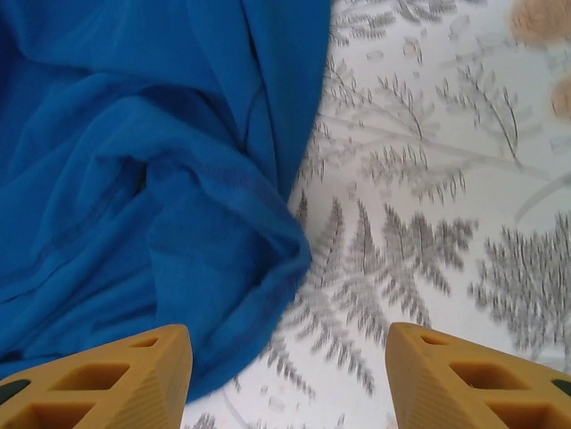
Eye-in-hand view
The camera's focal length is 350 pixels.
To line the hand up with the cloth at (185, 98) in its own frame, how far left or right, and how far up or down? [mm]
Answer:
left: 58 millimeters, up: 43 millimeters
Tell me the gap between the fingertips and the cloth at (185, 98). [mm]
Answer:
155 millimeters
